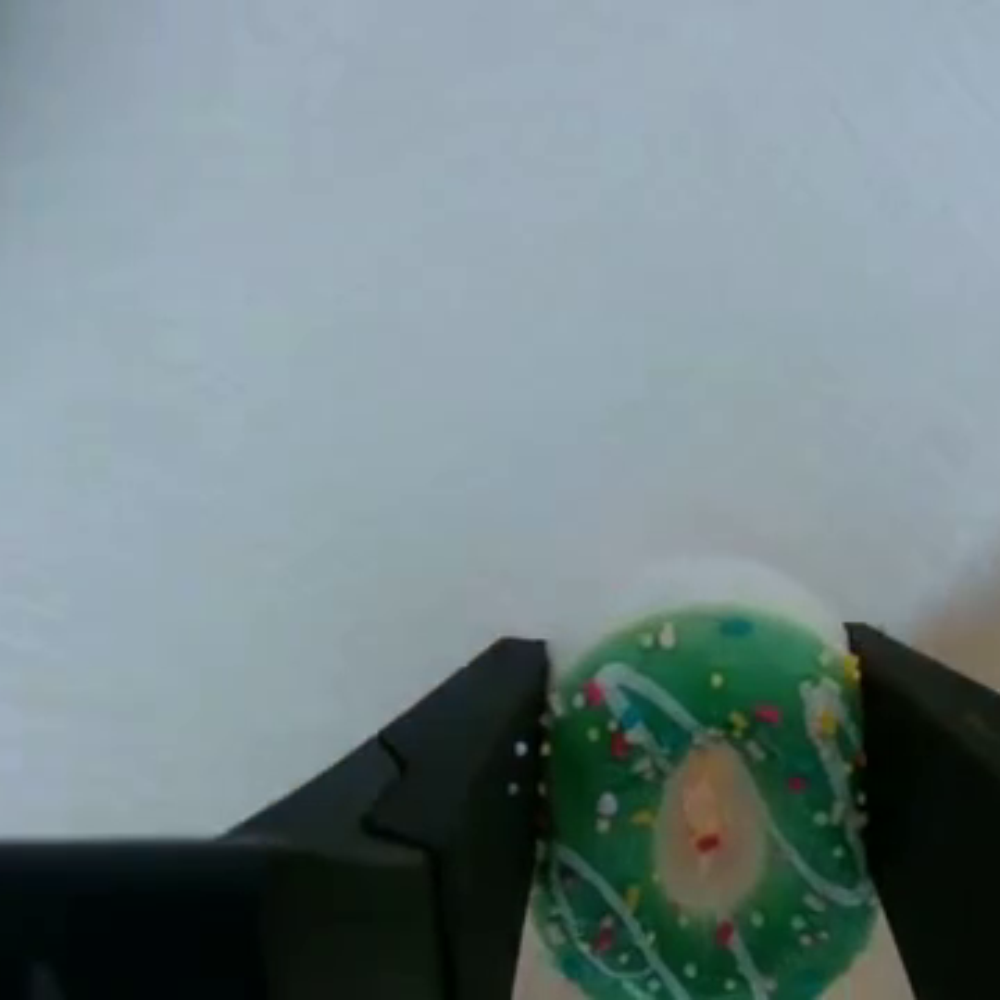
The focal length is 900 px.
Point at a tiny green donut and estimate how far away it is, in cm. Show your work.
Pixel: (701, 901)
Edge pixels: (548, 802), (859, 802)
Size in the image = 859 - 548 = 311 px
Real size ≈ 3.1 cm
Depth = focal length × real size / size in the image = 900 × 3.1 / 311 = 9.0 cm
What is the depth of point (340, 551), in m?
0.127
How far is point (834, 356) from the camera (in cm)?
12.4
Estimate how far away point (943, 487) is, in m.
0.122
